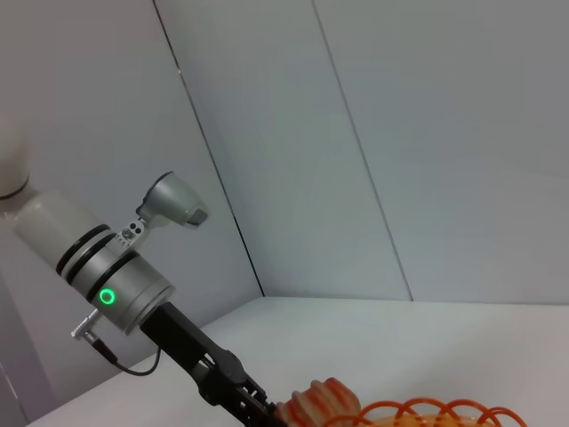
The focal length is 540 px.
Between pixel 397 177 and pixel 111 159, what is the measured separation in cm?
54.8

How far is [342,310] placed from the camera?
813 mm

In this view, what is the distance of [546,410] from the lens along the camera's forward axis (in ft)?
1.329

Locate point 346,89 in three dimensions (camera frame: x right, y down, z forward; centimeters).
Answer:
(7.4, -16.6, 71.3)

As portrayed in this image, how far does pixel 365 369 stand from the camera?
1.923 ft

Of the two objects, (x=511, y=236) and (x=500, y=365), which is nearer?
(x=500, y=365)

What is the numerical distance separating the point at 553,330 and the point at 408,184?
9.42 inches

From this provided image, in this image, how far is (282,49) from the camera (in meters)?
0.796

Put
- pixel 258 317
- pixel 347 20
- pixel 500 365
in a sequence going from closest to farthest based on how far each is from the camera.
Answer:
1. pixel 500 365
2. pixel 347 20
3. pixel 258 317

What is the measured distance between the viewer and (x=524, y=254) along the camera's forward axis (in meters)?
0.578

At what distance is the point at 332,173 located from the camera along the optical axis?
2.612 ft

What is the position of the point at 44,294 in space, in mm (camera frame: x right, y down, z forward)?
(-408, 132, 903)

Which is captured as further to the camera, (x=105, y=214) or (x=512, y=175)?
(x=105, y=214)

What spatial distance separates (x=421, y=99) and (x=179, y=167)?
57.2cm

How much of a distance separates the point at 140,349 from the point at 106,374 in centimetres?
6.9

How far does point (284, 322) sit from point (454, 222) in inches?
13.51

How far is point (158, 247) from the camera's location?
1.013 m

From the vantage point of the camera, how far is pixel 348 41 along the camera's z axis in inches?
26.86

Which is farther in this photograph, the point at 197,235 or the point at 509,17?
the point at 197,235

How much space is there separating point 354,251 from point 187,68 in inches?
20.31

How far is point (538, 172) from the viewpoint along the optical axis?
1.755ft

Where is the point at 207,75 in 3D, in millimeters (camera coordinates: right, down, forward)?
(-154, -259, 1003)

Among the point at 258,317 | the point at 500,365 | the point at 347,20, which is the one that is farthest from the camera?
the point at 258,317
